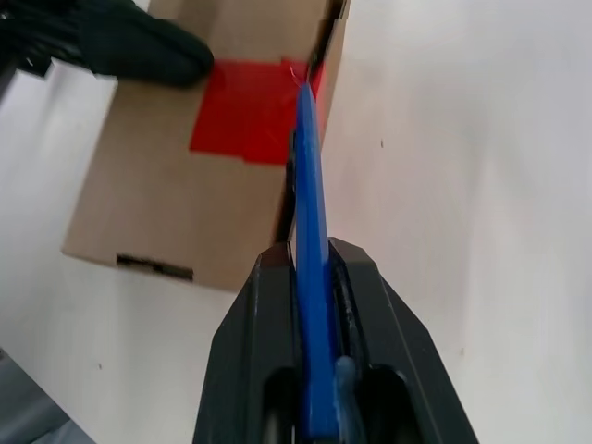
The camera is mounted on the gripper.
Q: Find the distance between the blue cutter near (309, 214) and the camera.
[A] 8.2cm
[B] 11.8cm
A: A
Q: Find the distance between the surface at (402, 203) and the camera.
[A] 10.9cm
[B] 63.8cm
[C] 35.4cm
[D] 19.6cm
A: D
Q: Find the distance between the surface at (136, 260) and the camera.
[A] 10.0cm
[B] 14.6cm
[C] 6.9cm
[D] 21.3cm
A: B
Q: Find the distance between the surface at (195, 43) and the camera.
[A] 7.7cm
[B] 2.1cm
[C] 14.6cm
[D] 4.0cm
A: C
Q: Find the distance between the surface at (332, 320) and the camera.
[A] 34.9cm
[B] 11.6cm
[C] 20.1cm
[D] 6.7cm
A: D
